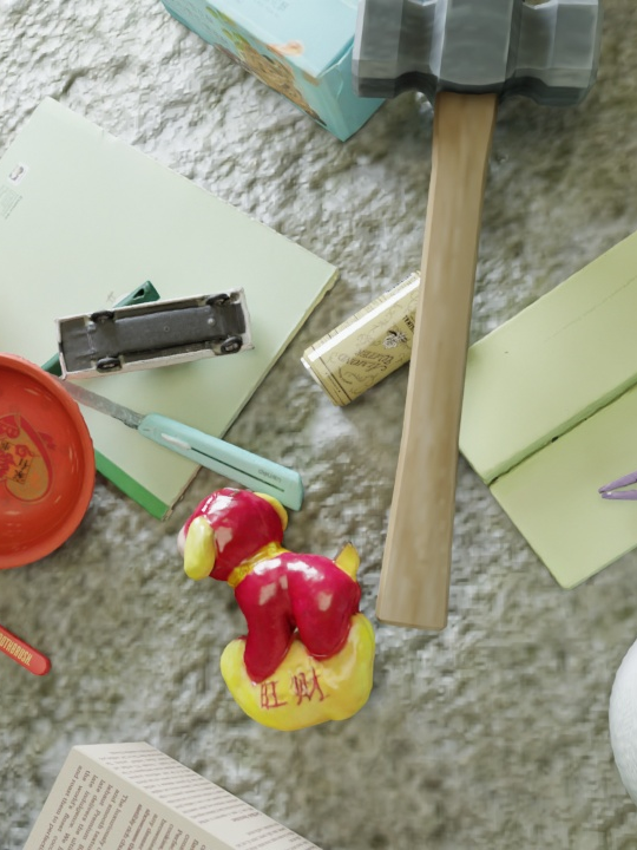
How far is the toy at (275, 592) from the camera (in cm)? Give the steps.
Edge pixels: (227, 487), (314, 725)
Actual size ≈ 13.4 cm
Size in the image = sqrt((314 - 227)^2 + (725 - 487)^2) = 253 px
Focal length ≈ 1080 px
Depth = focal length * actual size / size in the image = 1080 * 13.4 / 253 = 57.2 cm
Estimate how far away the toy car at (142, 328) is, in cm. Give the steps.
Edge pixels: (59, 350), (248, 319)
Actual size ≈ 11.2 cm
Size in the image = sqrt((248 - 59)^2 + (350 - 319)^2) = 192 px
Depth = focal length * actual size / size in the image = 1080 * 11.2 / 192 = 63.0 cm
